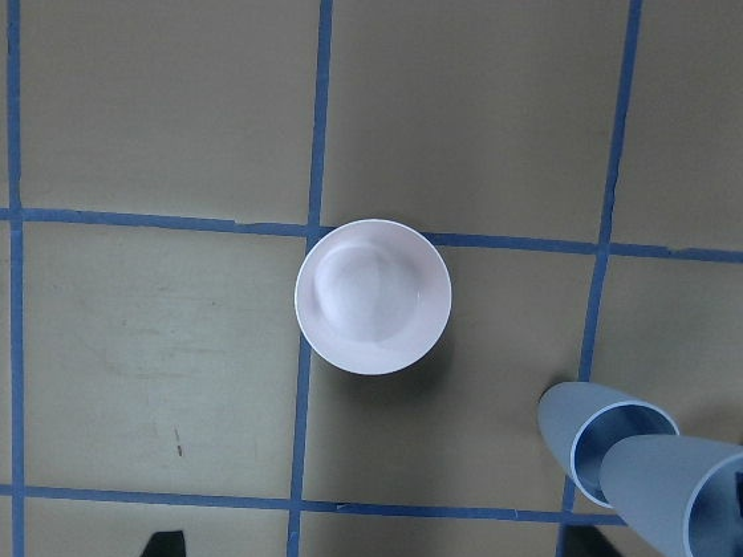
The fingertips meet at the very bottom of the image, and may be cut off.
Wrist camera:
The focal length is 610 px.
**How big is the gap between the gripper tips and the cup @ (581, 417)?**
12.8 inches.

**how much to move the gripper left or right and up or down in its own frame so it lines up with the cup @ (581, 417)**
Right 6.8 inches, down 1.6 inches.

